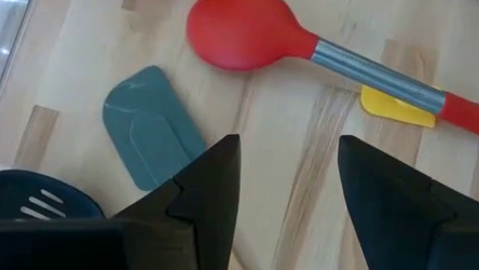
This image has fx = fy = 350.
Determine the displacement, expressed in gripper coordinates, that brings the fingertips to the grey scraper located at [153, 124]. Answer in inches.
Left 3.6in, down 2.5in, forward 5.9in.
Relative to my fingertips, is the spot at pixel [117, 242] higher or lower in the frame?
Lower.
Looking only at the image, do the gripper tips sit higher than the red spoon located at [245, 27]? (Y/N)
N.
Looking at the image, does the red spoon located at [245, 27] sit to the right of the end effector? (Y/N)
N.
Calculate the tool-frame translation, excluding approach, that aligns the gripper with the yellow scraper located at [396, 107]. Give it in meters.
Right 0.096m, down 0.050m.
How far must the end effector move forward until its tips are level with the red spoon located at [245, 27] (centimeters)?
15.4cm.
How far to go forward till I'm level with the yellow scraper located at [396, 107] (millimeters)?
152mm.
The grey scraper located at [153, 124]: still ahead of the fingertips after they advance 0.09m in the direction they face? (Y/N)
Y.
